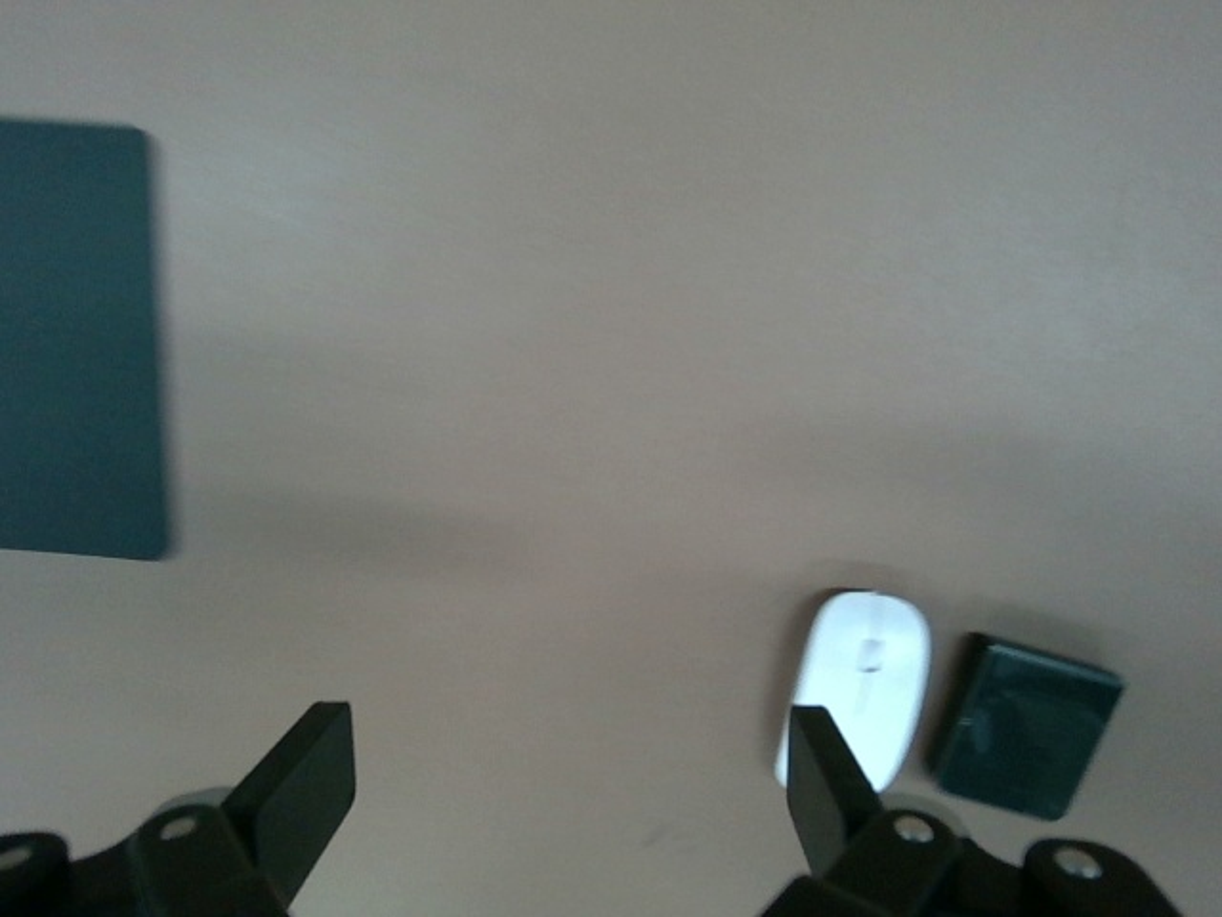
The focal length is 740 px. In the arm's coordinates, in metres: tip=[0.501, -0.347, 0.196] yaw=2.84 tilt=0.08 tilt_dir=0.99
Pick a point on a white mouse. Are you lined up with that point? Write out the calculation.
White mouse: at (863, 669)
Spot straight below the gripper: (605, 524)
Offset right in the picture ~ 0.124 m
Offset up in the picture ~ -0.068 m
Picture right, in the arm's axes = (cos(yaw), sin(yaw)) = (cos(2.84), sin(2.84)) = (-0.955, 0.297)
Picture up, in the arm's axes = (-sin(yaw), cos(yaw)) = (-0.297, -0.955)
Move = offset right * picture right + offset up * picture up = 0.124 * (-0.955, 0.297) + (-0.068) * (-0.297, -0.955) = (-0.098, 0.102) m
Target = tip + move = (0.501, -0.347) + (-0.098, 0.102) = (0.403, -0.245) m
Distance to move = sqrt((-0.098)**2 + 0.102**2) = 0.141 m
Lined up (within 0.02 m)? 0.141 >= 0.02, so no
